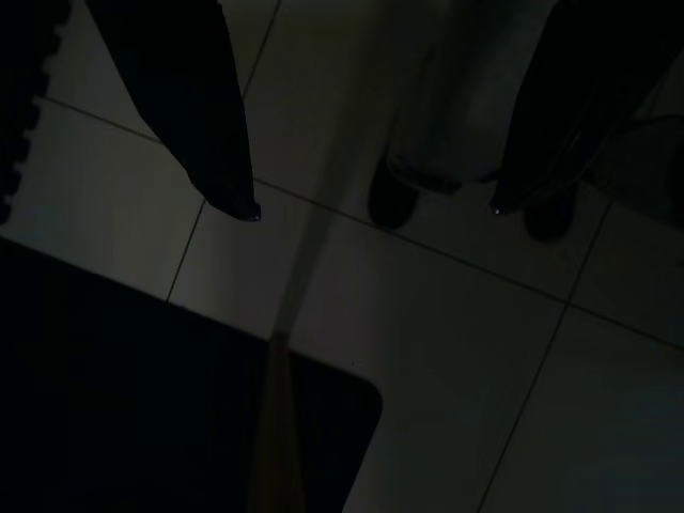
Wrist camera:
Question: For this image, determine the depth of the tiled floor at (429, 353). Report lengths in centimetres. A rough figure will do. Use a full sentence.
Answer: The distance from the camera to the tiled floor at (429, 353) is 63 centimetres.

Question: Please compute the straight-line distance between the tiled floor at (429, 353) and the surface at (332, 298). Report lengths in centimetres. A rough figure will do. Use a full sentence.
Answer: distance from the tiled floor at (429, 353) to the surface at (332, 298) is roughly 16 centimetres

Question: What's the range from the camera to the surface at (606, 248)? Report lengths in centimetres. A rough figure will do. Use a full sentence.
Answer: The surface at (606, 248) lies at roughly 60 centimetres from the camera.

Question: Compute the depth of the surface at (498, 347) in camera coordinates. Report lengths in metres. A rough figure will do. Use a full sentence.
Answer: Seen from the camera, the surface at (498, 347) lies at a depth of 0.62 metres.

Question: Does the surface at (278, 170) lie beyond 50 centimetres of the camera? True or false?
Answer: True

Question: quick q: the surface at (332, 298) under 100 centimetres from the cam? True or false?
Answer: True

